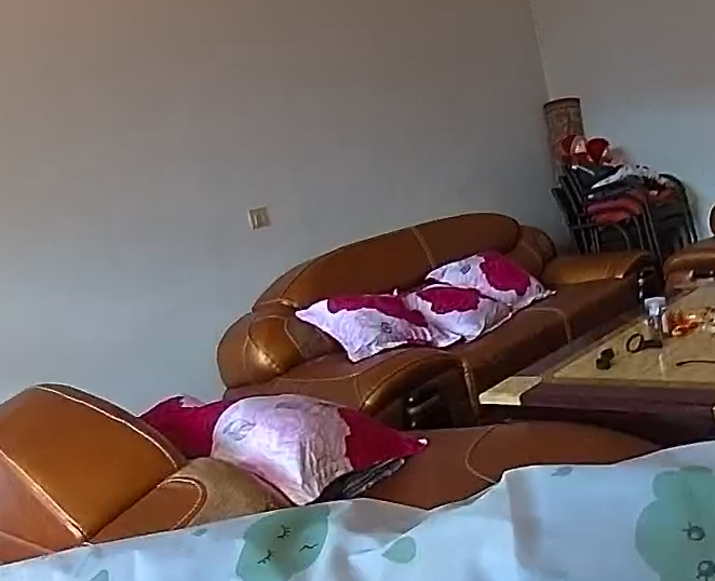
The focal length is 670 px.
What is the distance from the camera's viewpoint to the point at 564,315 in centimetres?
275.7

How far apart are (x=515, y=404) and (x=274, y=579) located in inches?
54.90

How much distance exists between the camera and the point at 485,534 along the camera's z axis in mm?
239

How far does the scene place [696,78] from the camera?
380.4 centimetres

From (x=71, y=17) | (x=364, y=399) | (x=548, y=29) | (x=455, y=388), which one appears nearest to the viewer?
(x=364, y=399)

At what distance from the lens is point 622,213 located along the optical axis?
3754 millimetres

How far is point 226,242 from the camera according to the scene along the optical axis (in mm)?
2899

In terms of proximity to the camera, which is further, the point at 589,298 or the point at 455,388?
the point at 589,298

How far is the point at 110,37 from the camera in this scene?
2.605 m

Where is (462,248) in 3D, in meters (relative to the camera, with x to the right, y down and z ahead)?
(0.527, -0.215, 3.383)

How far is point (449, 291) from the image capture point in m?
2.860

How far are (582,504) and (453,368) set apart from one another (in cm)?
208.0

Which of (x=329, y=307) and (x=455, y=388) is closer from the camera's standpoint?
(x=455, y=388)

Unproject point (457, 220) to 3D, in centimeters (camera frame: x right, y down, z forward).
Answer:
(51.7, -37.6, 353.7)

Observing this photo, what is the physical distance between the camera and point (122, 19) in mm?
2638

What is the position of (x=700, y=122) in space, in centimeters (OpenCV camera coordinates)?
(209.3, -121.0, 383.3)

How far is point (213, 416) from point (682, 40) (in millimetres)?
3840

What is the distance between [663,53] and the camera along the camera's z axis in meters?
3.926

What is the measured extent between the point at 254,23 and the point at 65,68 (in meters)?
0.978

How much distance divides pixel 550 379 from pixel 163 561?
1.478 metres

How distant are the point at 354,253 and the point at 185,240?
0.786 meters

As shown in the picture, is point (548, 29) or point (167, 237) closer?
point (167, 237)

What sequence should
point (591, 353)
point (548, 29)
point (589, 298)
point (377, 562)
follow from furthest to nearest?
point (548, 29)
point (589, 298)
point (591, 353)
point (377, 562)
